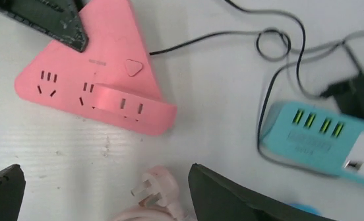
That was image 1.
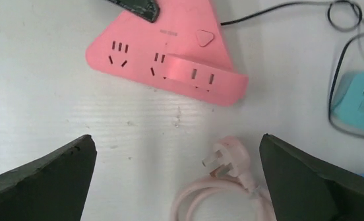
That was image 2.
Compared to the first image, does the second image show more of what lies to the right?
No
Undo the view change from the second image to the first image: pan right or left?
Left
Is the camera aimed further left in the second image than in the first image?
Yes
